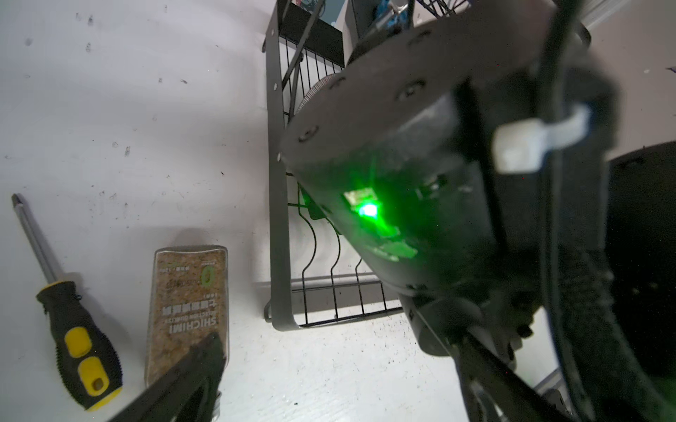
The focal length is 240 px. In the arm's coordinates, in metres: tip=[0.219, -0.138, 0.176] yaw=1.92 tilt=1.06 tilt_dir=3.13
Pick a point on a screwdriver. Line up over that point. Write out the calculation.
Screwdriver: at (88, 361)
Going straight down, the gripper lands at: (239, 343)
Error right in the picture ~ -0.098 m
Error up in the picture ~ -0.008 m
Picture right, in the arm's axes = (cos(yaw), sin(yaw)) = (cos(1.92), sin(1.92)) = (-0.342, 0.940)
Picture up, in the arm's axes = (-sin(yaw), cos(yaw)) = (-0.940, -0.342)
Move = error right * picture right + error up * picture up = -0.098 * (-0.342, 0.940) + (-0.008) * (-0.940, -0.342) = (0.041, -0.089) m
New position = tip + move = (0.219, -0.138) + (0.041, -0.089) = (0.260, -0.227) m
Distance to move = sqrt(0.041**2 + (-0.089)**2) = 0.098 m
Lined up before the move (within 0.02 m)? 0.098 >= 0.02, so no
